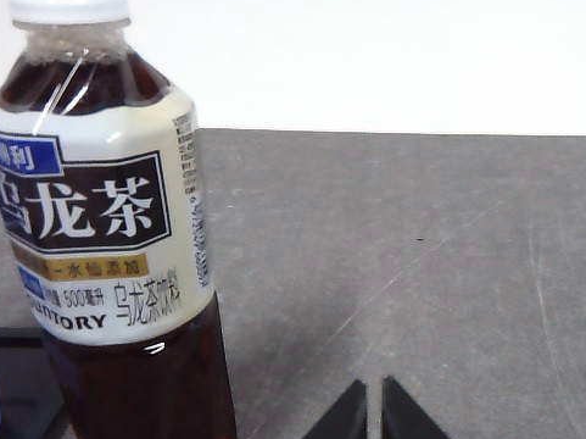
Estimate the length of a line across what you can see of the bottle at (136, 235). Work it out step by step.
True size ~ 5.9 cm
Edge pixels: (18, 273), (202, 214)
Size in the image = sqrt((202 - 18)**2 + (273 - 214)**2) = 193 px
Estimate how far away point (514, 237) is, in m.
0.470
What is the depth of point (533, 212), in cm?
51.6
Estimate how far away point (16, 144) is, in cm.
14.6
